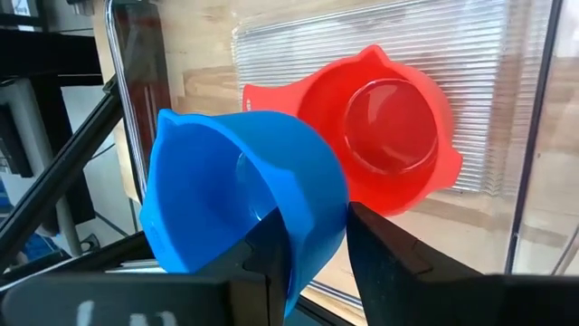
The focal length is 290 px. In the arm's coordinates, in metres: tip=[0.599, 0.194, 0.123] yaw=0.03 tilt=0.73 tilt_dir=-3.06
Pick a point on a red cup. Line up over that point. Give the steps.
Red cup: pixel (389, 119)
Going straight down, the gripper lands at: (425, 142)
Offset right in the image ~ -0.025 m
Offset up in the image ~ 0.012 m
Image right, in the arm's axes = (cos(yaw), sin(yaw)) = (cos(0.03), sin(0.03)) = (1.000, 0.030)
Image up, in the arm's axes = (-sin(yaw), cos(yaw)) = (-0.030, 1.000)
Move = offset right * image right + offset up * image up = -0.025 * (1.000, 0.030) + 0.012 * (-0.030, 1.000) = (-0.025, 0.011) m
Goal = tip + move = (0.599, 0.194) + (-0.025, 0.011) = (0.574, 0.205) m
Distance to move = sqrt((-0.025)**2 + 0.011**2) = 0.027 m
Lined up before the move (within 0.02 m)? 0.027 >= 0.02, so no
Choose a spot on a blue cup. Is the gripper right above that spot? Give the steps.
Blue cup: pixel (227, 182)
Going straight down, the gripper lands at: (425, 142)
Offset right in the image ~ -0.050 m
Offset up in the image ~ -0.001 m
Image right, in the arm's axes = (cos(yaw), sin(yaw)) = (cos(0.03), sin(0.03)) = (1.000, 0.030)
Image up, in the arm's axes = (-sin(yaw), cos(yaw)) = (-0.030, 1.000)
Move = offset right * image right + offset up * image up = -0.050 * (1.000, 0.030) + (-0.001) * (-0.030, 1.000) = (-0.050, -0.003) m
Goal = tip + move = (0.599, 0.194) + (-0.050, -0.003) = (0.549, 0.191) m
Distance to move = sqrt((-0.050)**2 + (-0.003)**2) = 0.050 m
Lined up (within 0.02 m)? 0.050 >= 0.02, so no
